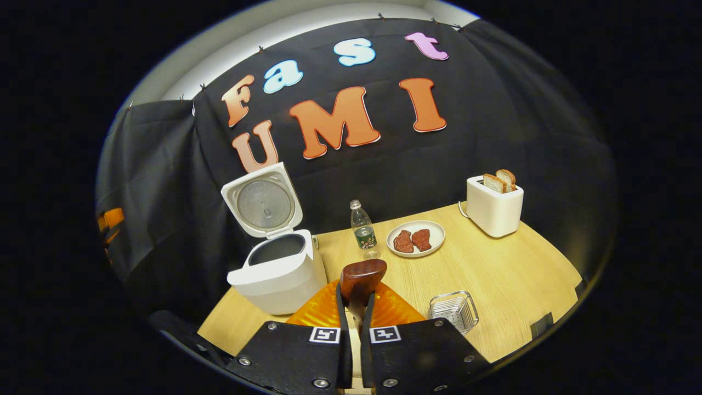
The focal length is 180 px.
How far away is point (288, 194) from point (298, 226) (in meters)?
0.45

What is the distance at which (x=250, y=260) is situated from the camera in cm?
41.2

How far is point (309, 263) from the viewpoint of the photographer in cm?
32.7

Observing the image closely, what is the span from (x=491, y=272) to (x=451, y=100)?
0.77 metres

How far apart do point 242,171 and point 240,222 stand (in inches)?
20.93

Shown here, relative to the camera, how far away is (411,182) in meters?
0.74

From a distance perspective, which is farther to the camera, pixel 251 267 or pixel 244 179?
pixel 244 179

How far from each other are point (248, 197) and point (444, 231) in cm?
61.6

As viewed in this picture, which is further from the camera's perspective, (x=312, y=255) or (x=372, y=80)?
(x=372, y=80)

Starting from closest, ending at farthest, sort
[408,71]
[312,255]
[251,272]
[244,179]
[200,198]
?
1. [251,272]
2. [312,255]
3. [244,179]
4. [408,71]
5. [200,198]

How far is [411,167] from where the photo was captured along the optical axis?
71.8 centimetres

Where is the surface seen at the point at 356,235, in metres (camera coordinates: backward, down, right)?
(-0.500, 0.112, 0.010)

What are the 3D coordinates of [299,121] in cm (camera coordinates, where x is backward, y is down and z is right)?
(-69.1, -39.9, -23.5)

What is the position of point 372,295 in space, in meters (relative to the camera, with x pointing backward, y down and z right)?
(-0.104, 0.074, 0.013)

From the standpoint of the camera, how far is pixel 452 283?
31.6 centimetres

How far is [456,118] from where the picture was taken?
0.61 meters

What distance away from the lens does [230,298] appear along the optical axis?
0.44 meters

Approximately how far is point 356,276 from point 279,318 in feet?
1.40

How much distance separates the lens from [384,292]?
0.11 metres

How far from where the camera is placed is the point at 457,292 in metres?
0.28

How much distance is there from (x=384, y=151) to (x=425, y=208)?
35.1 centimetres

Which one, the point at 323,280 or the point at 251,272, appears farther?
the point at 323,280

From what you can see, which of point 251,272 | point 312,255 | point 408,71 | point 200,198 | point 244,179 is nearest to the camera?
point 251,272
